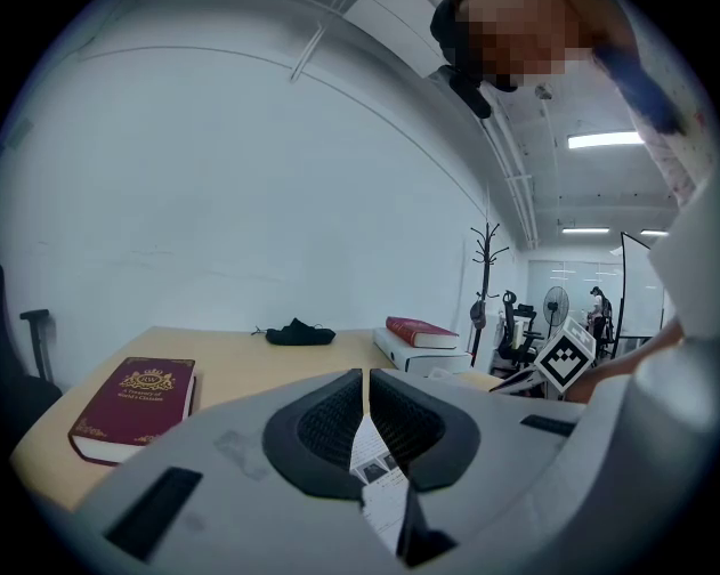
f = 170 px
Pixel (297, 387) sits 8.2cm from the camera.
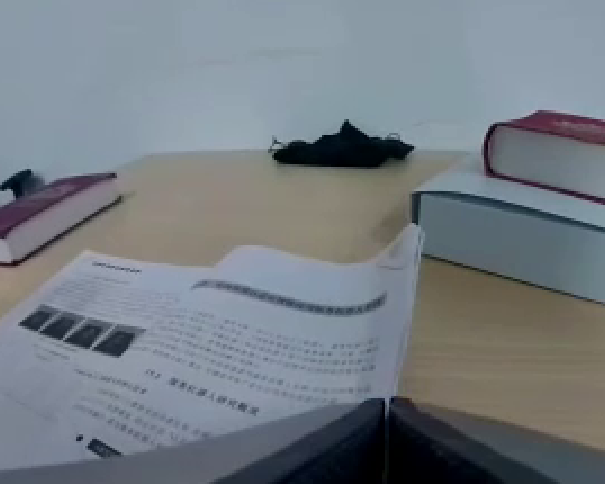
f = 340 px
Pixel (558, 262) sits 20.4cm from the camera.
